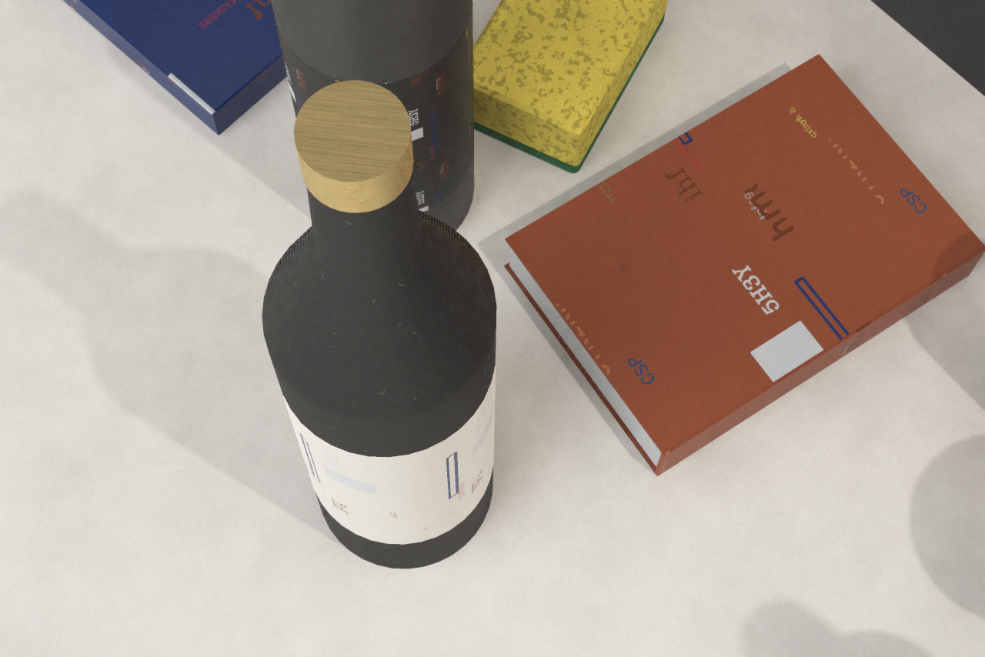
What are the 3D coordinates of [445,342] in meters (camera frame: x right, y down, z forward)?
(-0.015, 0.004, 0.482)

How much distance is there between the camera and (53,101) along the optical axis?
2.470ft

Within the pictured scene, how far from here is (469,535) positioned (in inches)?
26.03

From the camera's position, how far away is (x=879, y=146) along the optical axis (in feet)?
2.339

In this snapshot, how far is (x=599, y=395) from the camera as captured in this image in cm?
69.4

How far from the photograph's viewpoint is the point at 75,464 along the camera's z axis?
68.2 cm

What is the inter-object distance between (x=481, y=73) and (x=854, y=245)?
185mm

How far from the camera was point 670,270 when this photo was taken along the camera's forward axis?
688mm

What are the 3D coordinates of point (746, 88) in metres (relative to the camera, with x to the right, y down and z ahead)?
(0.123, -0.116, 0.758)

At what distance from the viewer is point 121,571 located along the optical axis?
0.663 m

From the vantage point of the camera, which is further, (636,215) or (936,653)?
(636,215)

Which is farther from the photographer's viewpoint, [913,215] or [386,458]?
[913,215]

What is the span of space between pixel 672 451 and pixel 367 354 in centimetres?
22.0

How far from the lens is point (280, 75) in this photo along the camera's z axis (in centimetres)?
75.2

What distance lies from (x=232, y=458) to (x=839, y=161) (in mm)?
302

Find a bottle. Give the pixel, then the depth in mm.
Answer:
(383, 340), 469 mm

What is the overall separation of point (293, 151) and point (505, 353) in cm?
14.3

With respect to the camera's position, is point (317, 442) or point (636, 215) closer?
point (317, 442)
